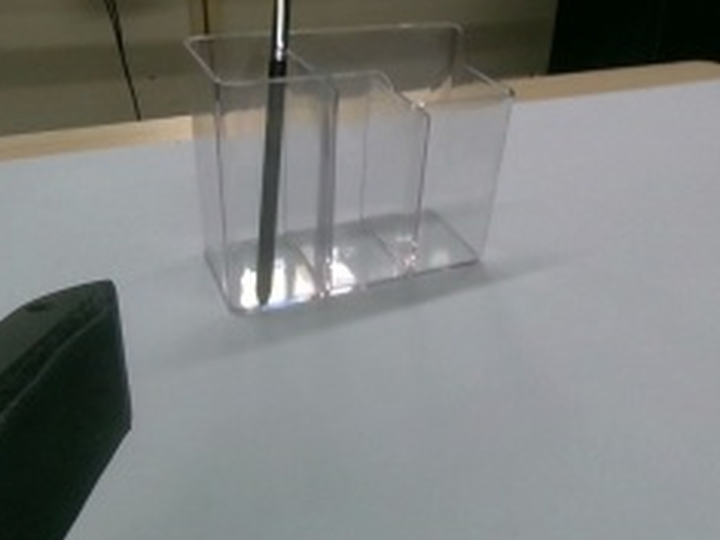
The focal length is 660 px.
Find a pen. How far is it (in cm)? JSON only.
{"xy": [279, 56], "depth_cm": 27.4}
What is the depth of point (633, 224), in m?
0.37
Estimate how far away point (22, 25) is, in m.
1.29
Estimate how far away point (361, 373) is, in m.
0.26
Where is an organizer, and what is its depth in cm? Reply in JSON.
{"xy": [395, 123], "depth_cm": 26.0}
